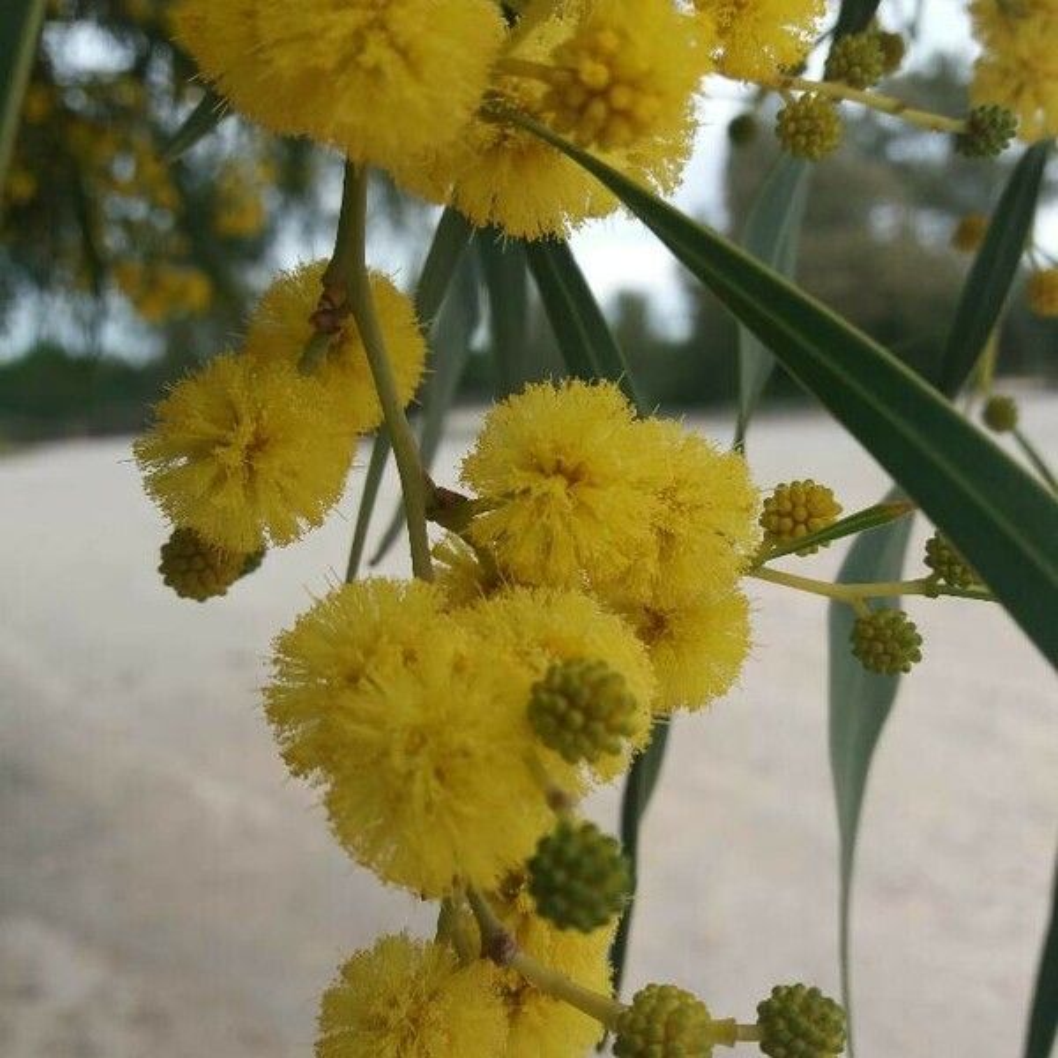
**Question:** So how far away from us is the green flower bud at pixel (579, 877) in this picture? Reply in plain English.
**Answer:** Measured from the camera, the green flower bud at pixel (579, 877) is 0.102m away.

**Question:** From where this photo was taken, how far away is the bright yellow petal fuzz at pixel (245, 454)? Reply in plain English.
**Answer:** The bright yellow petal fuzz at pixel (245, 454) sits 0.127m from the camera.

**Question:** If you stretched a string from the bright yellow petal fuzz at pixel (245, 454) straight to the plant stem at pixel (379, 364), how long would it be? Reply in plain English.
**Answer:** As the crow flies, the bright yellow petal fuzz at pixel (245, 454) to the plant stem at pixel (379, 364) is 0.011m.

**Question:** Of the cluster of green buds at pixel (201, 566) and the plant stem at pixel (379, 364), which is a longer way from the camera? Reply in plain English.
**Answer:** In terms of distance to the camera, between the cluster of green buds at pixel (201, 566) and the plant stem at pixel (379, 364) the larger belongs to the cluster of green buds.

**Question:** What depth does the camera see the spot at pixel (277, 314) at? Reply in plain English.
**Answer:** Looking through the camera, the spot at pixel (277, 314) is about 0.135m away.

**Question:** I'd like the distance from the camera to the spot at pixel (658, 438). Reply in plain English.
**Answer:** From the viewpoint of this photo, the spot at pixel (658, 438) is 0.124m away.

